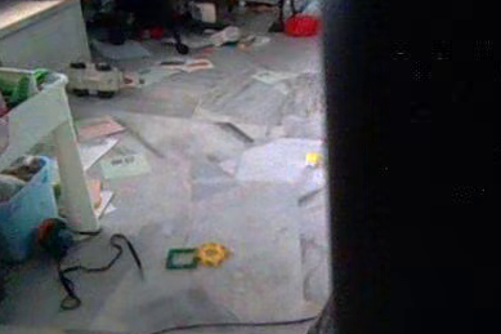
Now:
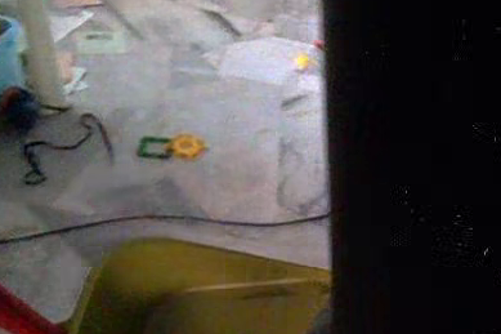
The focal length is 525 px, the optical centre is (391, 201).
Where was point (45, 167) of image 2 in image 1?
[81, 290]
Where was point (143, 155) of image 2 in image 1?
[171, 267]
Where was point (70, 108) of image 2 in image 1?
[101, 232]
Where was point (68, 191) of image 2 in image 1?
[103, 312]
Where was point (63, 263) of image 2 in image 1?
out of view
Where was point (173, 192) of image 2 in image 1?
[202, 300]
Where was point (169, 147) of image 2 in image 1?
[195, 256]
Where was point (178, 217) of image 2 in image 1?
[209, 324]
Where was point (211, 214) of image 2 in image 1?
[240, 317]
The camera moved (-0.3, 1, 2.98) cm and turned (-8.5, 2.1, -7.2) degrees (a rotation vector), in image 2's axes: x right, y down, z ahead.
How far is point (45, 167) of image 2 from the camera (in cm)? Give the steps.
Match in image 1: (81, 290)
Lens distortion: small
With the camera's turn undone = (81, 290) rotated by (8.5, -2.1, 7.2) degrees = (53, 171)
Parallax in x = 53 - 45 = 8 px, too small to triangulate
Depth by eye ≈ 107.6 cm
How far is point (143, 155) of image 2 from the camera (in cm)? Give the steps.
Match in image 1: (171, 267)
Lens distortion: small
With the camera's turn undone = (171, 267) rotated by (8.5, -2.1, 7.2) degrees = (147, 160)
Parallax in y = 160 - 155 = 5 px, too small to triangulate
Depth by eye ≈ 116.9 cm
